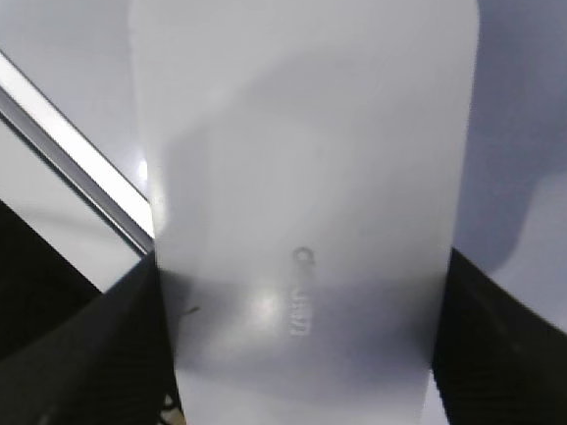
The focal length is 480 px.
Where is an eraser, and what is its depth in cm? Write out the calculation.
Location: (304, 150)
Opposite edges: (149, 189), (458, 189)
Size in the image = 458 - 149 = 309 px
Physical size ~ 5.8 cm
Distance = focal length * physical size / size in the image = 480 * 5.8 / 309 = 9.0 cm
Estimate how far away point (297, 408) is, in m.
0.111
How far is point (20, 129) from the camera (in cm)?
19.7
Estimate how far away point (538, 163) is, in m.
0.156
